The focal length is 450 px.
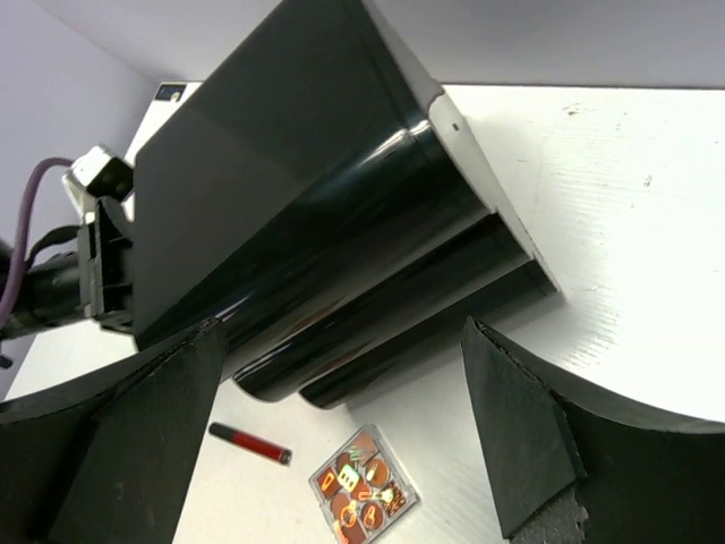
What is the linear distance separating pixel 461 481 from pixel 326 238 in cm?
20.2

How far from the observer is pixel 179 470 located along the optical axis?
0.112 m

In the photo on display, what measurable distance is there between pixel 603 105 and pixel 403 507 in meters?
0.319

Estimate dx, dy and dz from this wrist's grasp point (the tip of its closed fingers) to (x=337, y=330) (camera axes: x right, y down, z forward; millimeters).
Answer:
(-8, 12, 95)

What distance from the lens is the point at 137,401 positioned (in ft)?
0.298

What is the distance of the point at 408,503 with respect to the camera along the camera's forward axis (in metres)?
0.307

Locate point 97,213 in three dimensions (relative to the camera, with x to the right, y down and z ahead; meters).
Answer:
(-0.185, -0.045, 0.307)

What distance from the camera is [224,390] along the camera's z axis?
0.458 m

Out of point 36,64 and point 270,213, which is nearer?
point 270,213

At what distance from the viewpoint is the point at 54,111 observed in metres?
0.761

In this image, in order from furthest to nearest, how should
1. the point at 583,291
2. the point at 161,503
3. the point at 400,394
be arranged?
the point at 400,394 → the point at 583,291 → the point at 161,503

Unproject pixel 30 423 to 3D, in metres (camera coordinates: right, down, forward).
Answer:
(-0.047, 0.021, 0.062)

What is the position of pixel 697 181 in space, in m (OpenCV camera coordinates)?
(0.203, -0.059, 0.267)

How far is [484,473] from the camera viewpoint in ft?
0.940

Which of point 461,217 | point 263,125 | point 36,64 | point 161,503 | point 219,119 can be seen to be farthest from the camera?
point 36,64

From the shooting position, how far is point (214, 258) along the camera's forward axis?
21.2cm

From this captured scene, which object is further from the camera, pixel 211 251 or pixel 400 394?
pixel 400 394

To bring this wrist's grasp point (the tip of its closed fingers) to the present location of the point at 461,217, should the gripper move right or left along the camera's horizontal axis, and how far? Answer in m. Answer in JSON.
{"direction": "right", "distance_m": 0.046}

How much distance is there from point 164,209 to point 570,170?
10.75 inches

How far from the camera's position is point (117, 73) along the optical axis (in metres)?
0.808

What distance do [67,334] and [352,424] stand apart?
61.0 centimetres

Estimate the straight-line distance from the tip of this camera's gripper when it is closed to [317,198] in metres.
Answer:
0.063

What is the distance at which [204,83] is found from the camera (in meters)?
0.280

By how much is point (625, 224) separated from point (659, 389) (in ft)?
0.340

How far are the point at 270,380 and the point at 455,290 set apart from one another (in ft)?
0.410

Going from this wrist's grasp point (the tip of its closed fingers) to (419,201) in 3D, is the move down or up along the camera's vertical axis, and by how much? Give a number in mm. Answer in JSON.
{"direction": "up", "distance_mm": 46}

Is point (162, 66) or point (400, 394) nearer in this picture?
point (400, 394)
